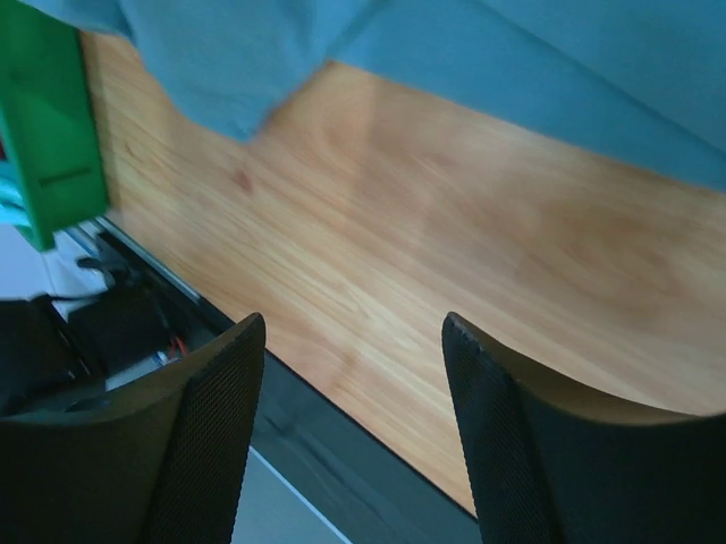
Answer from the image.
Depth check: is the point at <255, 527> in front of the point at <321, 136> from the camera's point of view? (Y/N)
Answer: N.
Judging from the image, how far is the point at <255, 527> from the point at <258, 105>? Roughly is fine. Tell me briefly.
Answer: Just about 421 mm.
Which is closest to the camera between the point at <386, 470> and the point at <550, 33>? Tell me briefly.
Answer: The point at <550, 33>, by the look of it.
